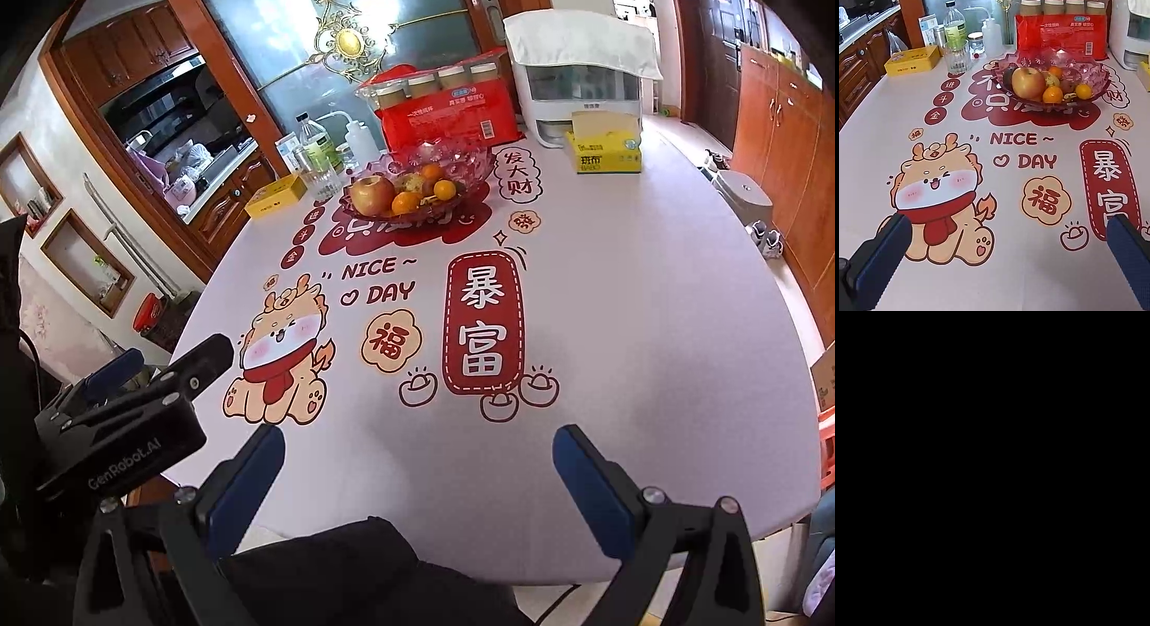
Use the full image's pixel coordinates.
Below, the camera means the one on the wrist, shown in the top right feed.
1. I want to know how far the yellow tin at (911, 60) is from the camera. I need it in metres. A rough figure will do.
0.68 m
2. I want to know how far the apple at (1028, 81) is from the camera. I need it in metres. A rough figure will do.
0.41 m
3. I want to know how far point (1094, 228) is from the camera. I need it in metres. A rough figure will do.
0.32 m
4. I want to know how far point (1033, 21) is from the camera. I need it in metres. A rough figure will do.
0.55 m
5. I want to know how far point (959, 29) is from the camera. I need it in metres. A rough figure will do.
0.67 m
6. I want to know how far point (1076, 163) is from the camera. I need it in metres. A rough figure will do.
0.40 m
